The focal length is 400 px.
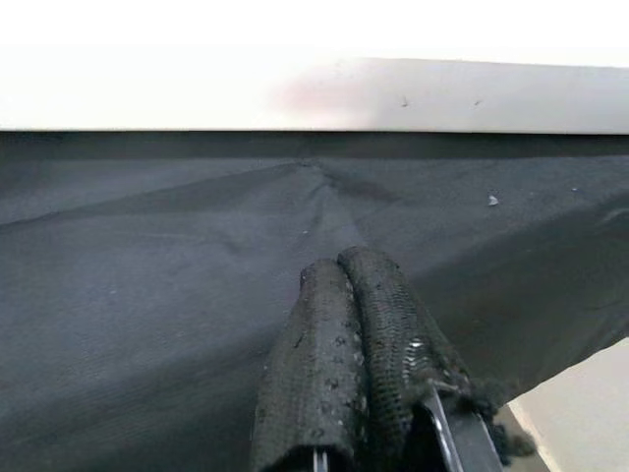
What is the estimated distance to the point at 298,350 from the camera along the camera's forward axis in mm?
62

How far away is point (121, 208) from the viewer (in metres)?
0.163

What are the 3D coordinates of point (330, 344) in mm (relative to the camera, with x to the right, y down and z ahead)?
(2, 17, 61)

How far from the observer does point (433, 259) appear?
7.27 inches

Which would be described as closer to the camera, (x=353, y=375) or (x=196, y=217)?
(x=353, y=375)

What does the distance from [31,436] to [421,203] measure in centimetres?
17.6

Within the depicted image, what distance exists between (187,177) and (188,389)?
0.284 ft

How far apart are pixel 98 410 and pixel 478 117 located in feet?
0.641

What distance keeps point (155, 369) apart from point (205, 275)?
0.124 feet

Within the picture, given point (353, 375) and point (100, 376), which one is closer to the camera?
point (353, 375)

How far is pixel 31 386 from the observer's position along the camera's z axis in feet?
0.435

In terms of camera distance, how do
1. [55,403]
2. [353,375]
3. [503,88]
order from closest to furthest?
1. [353,375]
2. [55,403]
3. [503,88]

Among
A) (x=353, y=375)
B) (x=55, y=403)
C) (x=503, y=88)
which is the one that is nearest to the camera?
(x=353, y=375)

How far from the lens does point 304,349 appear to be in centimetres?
6.2

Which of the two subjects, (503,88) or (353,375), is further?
(503,88)

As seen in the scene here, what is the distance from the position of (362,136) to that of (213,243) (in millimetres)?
90

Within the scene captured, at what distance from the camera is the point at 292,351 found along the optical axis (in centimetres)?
6.3

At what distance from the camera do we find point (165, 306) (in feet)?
0.490

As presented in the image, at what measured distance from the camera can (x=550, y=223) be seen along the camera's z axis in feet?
0.669

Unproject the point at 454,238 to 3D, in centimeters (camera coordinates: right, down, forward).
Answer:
(6.4, 0.2, 19.0)

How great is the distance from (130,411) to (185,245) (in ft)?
0.205

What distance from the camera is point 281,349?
66 mm

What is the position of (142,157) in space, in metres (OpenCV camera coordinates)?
(-0.075, -0.033, 0.172)
